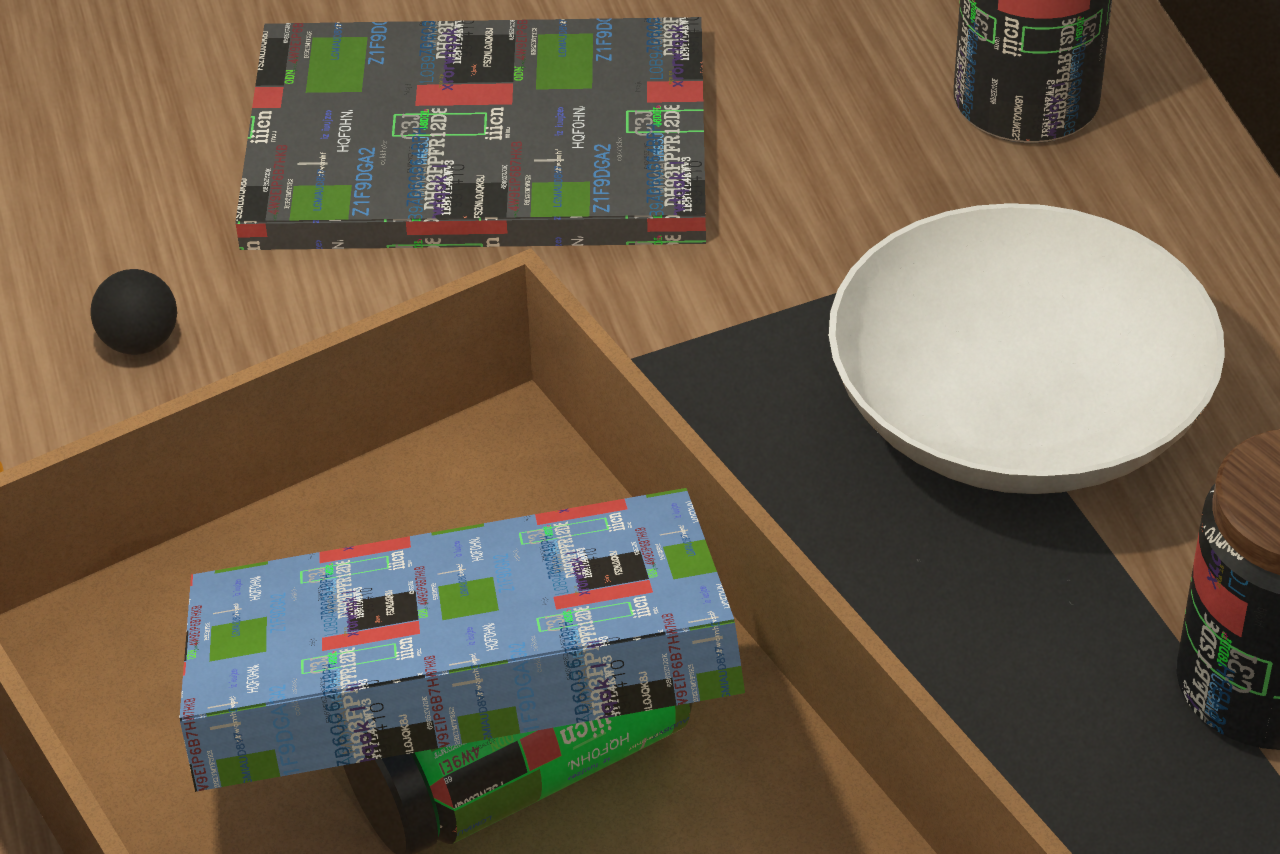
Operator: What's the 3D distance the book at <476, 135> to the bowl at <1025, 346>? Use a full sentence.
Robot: The distance of the book at <476, 135> from the bowl at <1025, 346> is about 1.0 feet.
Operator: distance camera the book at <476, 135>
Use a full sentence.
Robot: In this image, the depth of the book at <476, 135> is roughly 4.8 feet.
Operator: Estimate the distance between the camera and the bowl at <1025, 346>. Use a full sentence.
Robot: The scene depth at the bowl at <1025, 346> is 4.5 feet.
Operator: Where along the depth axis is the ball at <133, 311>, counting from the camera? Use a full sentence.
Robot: The ball at <133, 311> sits 4.5 feet from the camera.
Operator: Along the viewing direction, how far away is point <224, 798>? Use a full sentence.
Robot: The distance between the lens and point <224, 798> is 3.9 feet.
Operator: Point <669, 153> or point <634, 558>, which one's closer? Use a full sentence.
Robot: Measured from the camera, the closer of point <634, 558> and point <669, 153> is point <634, 558>.
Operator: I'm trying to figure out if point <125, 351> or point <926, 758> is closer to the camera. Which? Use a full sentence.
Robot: Between point <125, 351> and point <926, 758>, the one closer to the camera is point <926, 758>.
